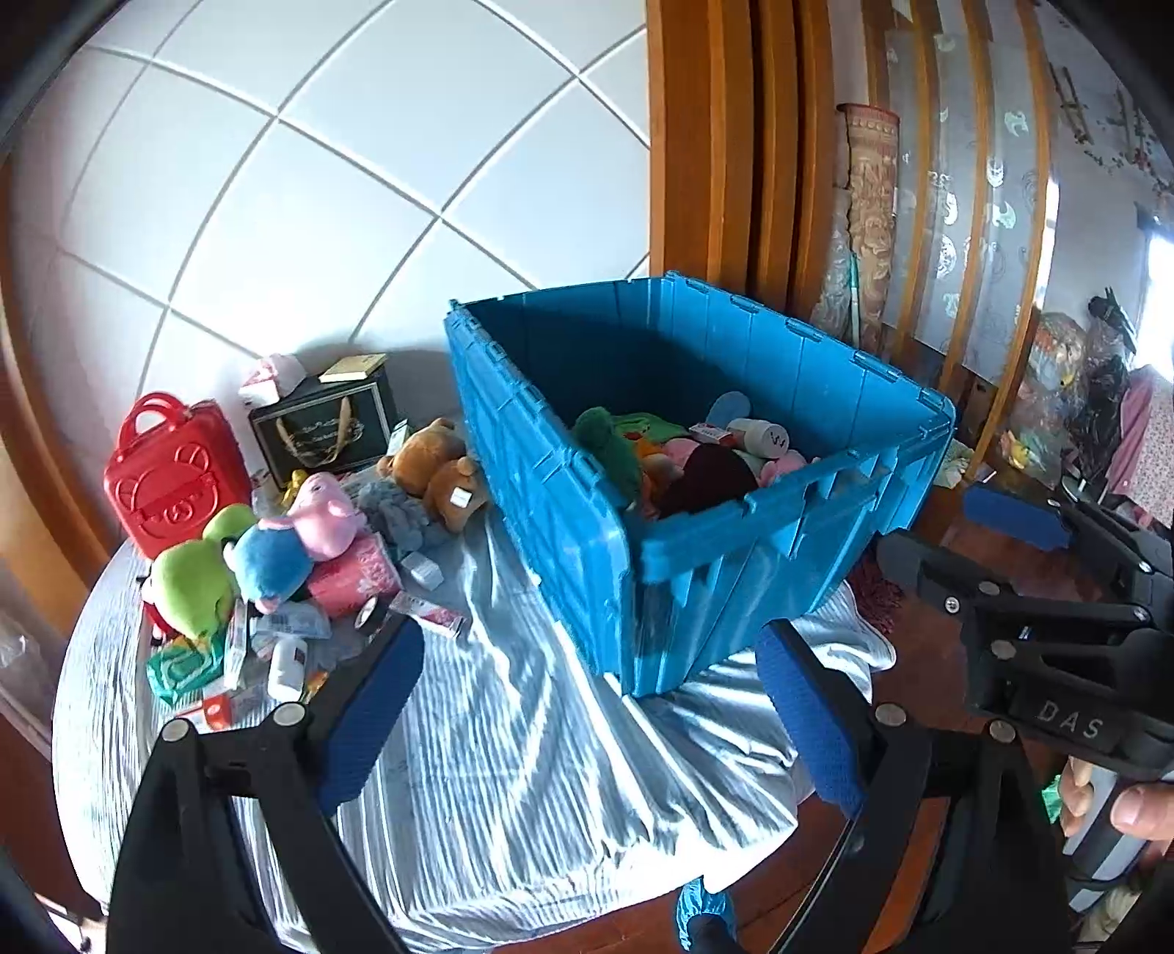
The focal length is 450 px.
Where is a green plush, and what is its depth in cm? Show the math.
Pixel: (596, 435)
Endpoints: (582, 413), (641, 484)
Apparent size = √((641 − 582)² + (484 − 413)²) = 92 px
Real size ≈ 9.5 cm
Depth = focal length × real size / apparent size = 450 × 9.5 / 92 = 46.5 cm
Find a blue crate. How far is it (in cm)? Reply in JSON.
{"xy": [654, 601], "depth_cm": 28.2}
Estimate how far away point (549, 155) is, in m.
0.71
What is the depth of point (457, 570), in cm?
61.5
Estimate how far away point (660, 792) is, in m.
0.38
